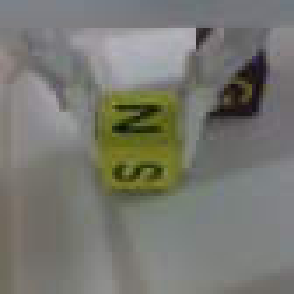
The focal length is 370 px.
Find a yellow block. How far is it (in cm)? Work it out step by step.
Pixel: (138, 141)
Edge pixels: (99, 140), (176, 140)
Apparent span = 176 - 99 = 77 px
Physical span: about 3.5 cm
Depth = focal length * physical span / apparent span = 370 * 3.5 / 77 = 16.8 cm
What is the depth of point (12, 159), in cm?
18.3
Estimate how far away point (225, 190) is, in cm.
16.5
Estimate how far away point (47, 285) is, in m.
0.14
